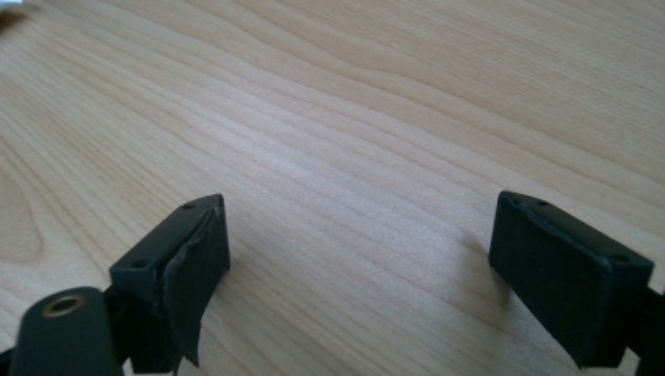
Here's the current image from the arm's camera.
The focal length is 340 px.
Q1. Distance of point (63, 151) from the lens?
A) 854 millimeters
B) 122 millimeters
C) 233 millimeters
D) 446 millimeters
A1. B

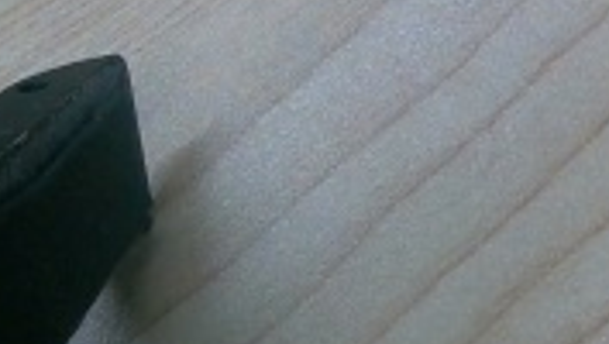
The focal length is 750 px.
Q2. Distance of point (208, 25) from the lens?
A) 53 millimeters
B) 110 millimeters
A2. B

